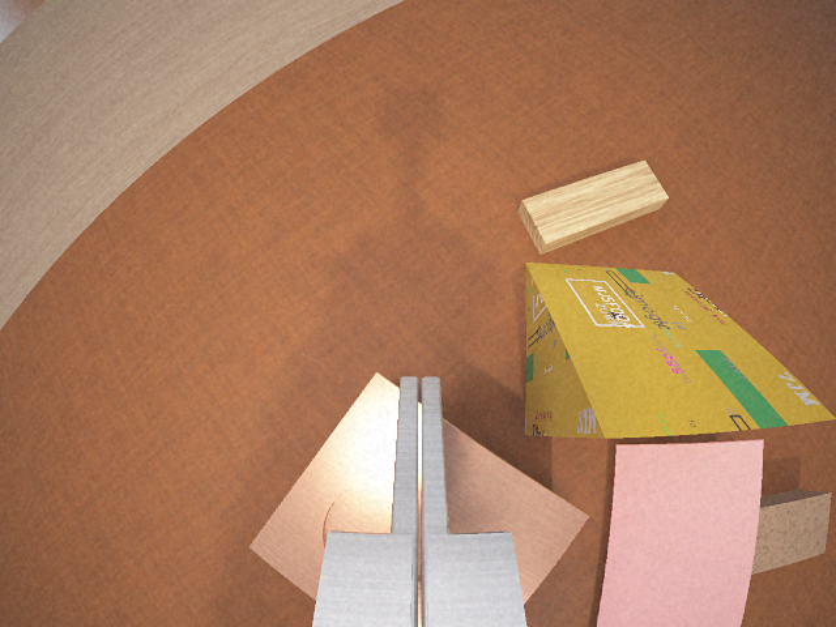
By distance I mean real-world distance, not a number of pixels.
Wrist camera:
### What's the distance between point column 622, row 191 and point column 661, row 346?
13.7 cm

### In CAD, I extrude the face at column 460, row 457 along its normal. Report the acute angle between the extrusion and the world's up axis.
0 degrees

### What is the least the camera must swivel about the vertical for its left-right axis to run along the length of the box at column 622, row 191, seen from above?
21 degrees

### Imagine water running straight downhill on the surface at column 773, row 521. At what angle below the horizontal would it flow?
0 degrees

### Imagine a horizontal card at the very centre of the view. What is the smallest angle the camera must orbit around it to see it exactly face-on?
16 degrees

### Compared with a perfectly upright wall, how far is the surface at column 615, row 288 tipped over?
40 degrees

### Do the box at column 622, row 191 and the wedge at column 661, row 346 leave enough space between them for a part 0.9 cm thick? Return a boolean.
false

